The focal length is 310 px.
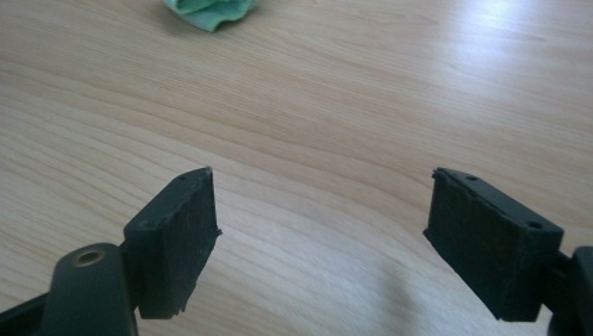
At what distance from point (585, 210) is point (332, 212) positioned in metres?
0.114

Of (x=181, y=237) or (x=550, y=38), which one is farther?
(x=550, y=38)

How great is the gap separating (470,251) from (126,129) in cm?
18.6

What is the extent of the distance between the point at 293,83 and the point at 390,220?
109 mm

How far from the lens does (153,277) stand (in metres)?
0.065

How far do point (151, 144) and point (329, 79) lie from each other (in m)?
0.117

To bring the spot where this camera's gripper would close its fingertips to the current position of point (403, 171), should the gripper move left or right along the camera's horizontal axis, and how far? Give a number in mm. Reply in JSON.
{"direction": "right", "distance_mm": 46}

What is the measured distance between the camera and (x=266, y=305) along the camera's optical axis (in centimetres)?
12.1

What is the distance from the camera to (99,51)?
236 mm

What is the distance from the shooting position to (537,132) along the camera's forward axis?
16.4cm

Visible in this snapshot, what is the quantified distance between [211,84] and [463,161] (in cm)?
15.9

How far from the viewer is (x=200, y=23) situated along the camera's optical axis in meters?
0.237

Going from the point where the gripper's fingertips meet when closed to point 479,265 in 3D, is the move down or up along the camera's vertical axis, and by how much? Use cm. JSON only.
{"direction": "down", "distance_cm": 1.8}

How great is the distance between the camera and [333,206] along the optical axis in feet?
0.475

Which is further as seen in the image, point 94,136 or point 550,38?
point 550,38

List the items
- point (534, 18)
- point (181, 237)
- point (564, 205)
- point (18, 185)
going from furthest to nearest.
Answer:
point (534, 18)
point (18, 185)
point (564, 205)
point (181, 237)

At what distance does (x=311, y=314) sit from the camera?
0.118m

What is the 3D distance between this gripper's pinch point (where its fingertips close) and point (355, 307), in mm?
51

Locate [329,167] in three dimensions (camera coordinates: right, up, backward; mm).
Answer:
(17, 0, -158)

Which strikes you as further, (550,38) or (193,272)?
(550,38)

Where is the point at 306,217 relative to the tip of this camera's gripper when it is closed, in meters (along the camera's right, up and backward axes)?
(-0.004, -0.017, -0.030)

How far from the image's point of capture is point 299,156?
16.3 cm

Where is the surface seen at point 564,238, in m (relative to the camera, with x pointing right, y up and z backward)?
(0.115, -0.031, -0.130)

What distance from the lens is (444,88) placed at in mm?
188

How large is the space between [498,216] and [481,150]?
0.344ft

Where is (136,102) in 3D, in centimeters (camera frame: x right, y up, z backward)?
(-10.4, 4.2, -19.7)

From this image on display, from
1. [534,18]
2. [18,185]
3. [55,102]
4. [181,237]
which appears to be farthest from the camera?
[534,18]
